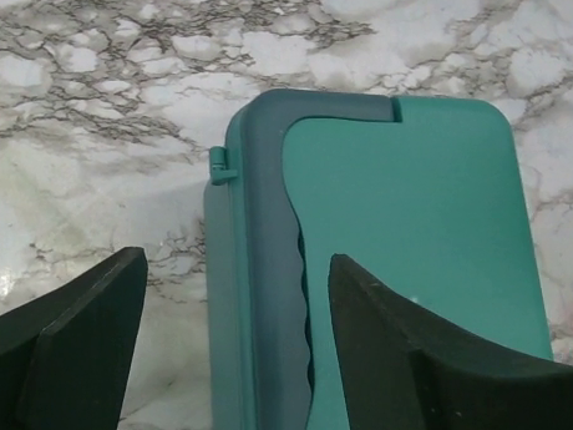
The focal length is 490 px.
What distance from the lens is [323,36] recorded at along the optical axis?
0.429m

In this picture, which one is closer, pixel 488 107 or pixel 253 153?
pixel 253 153

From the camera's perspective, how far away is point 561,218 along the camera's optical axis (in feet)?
1.520

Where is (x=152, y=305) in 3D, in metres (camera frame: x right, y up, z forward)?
(-0.095, -0.064, 0.341)

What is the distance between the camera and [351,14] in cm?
44.3

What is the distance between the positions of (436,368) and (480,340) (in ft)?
0.076

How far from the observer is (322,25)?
43.1 centimetres

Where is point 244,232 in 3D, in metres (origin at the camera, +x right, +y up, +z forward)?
(-0.019, -0.008, 0.221)

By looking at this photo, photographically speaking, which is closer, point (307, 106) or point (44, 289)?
point (307, 106)

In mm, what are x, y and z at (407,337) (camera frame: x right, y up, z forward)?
(20, -21, 84)

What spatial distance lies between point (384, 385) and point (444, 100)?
0.678ft

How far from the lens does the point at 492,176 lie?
0.257 metres

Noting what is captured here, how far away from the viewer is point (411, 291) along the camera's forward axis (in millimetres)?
230

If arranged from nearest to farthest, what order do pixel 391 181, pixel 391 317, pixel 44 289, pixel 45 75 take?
pixel 391 317, pixel 391 181, pixel 44 289, pixel 45 75

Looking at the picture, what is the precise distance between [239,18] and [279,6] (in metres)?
0.039

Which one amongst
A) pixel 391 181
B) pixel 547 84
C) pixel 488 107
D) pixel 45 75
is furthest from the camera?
pixel 547 84

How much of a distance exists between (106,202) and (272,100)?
0.578 ft

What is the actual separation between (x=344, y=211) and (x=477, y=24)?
354mm

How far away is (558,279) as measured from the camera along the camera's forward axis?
44.8 centimetres

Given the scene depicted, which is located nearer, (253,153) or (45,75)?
(253,153)

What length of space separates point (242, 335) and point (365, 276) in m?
0.111

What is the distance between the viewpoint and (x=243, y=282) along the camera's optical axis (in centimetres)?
22.2

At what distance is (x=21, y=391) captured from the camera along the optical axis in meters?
0.069
